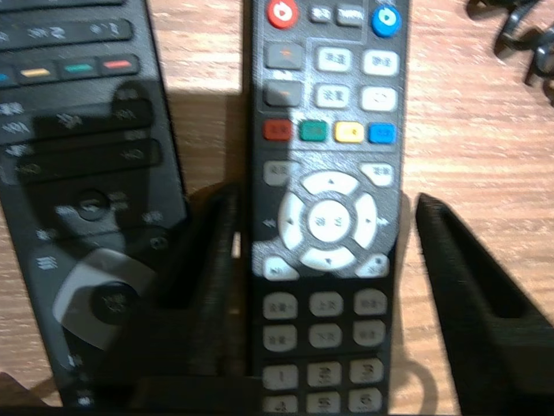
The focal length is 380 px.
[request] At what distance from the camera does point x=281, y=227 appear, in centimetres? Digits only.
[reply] 11.4
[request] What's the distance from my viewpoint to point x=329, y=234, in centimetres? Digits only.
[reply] 11.6
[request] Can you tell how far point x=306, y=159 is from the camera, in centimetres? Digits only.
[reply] 11.2
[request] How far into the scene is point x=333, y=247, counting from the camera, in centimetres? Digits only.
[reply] 11.7
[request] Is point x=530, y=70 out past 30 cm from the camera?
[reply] no
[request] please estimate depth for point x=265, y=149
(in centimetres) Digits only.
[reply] 11.0
